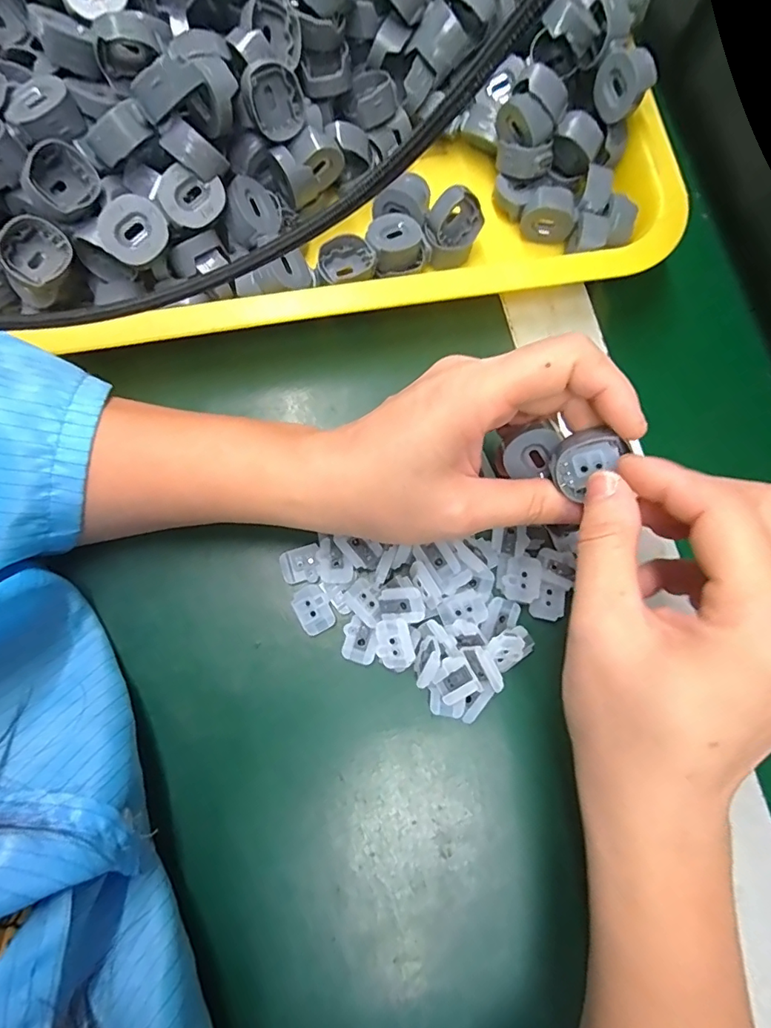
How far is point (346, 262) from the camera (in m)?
0.251
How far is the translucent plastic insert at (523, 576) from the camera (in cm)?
23.2
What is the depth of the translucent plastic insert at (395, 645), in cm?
22.3
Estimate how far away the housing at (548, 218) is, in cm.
26.9
